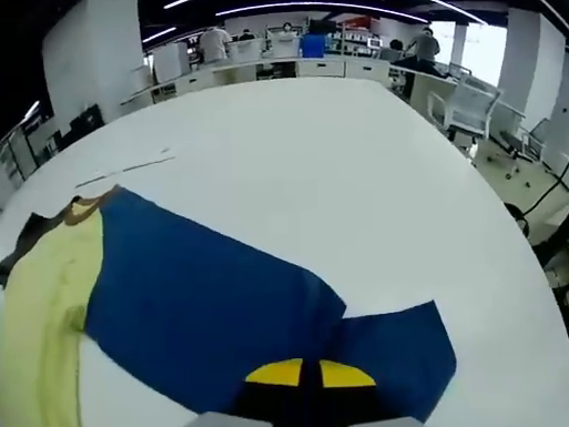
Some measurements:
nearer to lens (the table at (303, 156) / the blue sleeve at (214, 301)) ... the blue sleeve
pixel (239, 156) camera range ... 29.4cm
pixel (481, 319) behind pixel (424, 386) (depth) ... 2.6cm
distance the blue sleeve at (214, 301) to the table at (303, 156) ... 19.8cm
